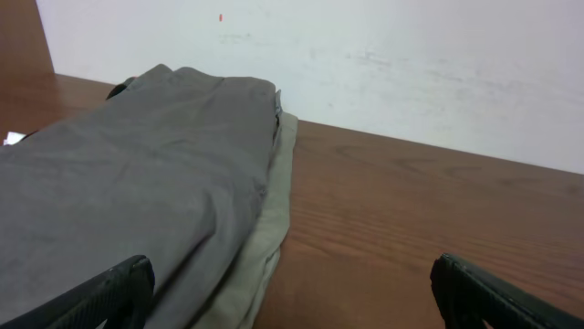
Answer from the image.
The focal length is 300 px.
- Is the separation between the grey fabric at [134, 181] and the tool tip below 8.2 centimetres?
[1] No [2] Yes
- [1]
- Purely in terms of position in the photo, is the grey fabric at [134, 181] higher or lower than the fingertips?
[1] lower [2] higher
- [2]
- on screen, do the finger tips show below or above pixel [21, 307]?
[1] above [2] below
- [1]
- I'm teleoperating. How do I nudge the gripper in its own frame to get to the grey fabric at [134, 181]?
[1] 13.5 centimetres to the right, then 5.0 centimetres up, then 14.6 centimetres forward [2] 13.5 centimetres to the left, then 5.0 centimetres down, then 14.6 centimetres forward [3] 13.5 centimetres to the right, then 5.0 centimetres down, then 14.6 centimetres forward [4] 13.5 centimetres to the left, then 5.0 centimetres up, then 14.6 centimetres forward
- [2]
